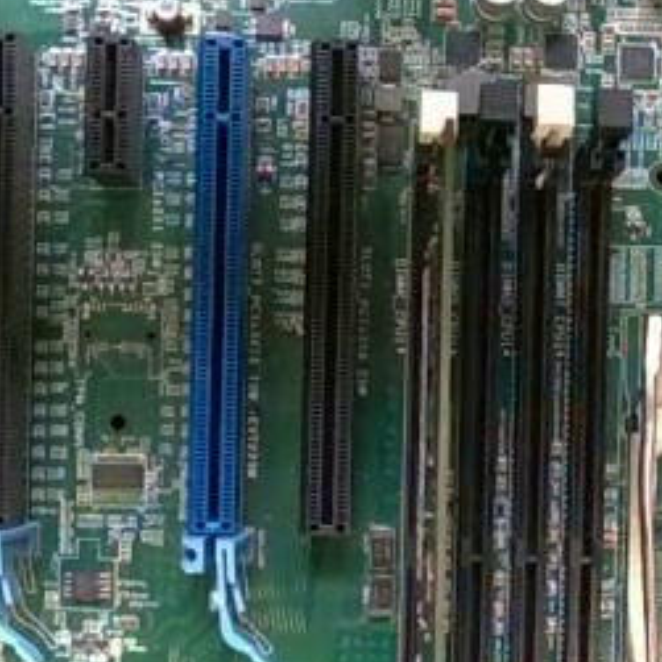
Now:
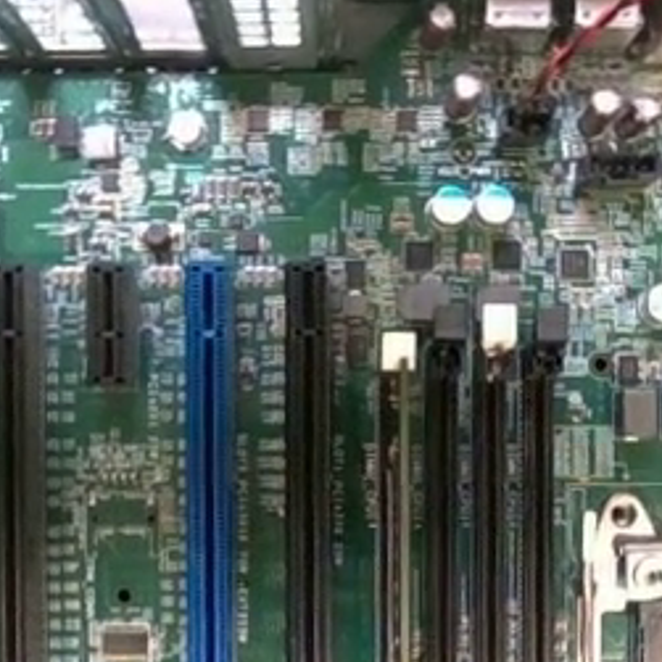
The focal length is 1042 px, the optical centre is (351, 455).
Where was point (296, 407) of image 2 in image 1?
[320, 205]
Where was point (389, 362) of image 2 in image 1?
[430, 130]
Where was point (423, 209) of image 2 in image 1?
out of view
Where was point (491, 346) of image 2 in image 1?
[545, 134]
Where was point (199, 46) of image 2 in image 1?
out of view
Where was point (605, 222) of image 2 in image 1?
out of view
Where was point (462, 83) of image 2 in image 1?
out of view
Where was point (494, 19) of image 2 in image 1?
out of view
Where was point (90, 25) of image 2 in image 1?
out of view
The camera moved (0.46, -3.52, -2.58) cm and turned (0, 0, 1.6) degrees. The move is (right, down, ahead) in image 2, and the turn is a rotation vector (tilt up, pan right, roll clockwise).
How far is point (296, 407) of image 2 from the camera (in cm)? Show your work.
Match in image 1: (320, 205)
Lens distortion: small
Without the rotation = (320, 205) rotated by (0, 0, -1.6) degrees = (313, 206)
Shift in y = 206 − 407 = -201 px
Pixels from centre = 206 − 455 = -249 px
Depth = (focal length × move down − pixels from centre × move ahead) ÷ shift = (1042 × (-3.52) − (-249) × (-2.58)) ÷ (-201) = (-3667.84 − 642.42) ÷ (-201) = -4310.26 ÷ (-201) = 21.4 cm
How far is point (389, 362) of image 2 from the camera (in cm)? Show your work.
Match in image 1: (430, 130)
Lens distortion: small
Without the rotation = (430, 130) rotated by (0, 0, -1.6) degrees = (421, 128)
Shift in y = 128 − 362 = -234 px
Pixels from centre = 128 − 455 = -327 px
Depth = (focal length × move down − pixels from centre × move ahead) ÷ shift = (1042 × (-3.52) − (-327) × (-2.58)) ÷ (-234) = (-3667.84 − 843.66) ÷ (-234) = -4511.5 ÷ (-234) = 19.3 cm
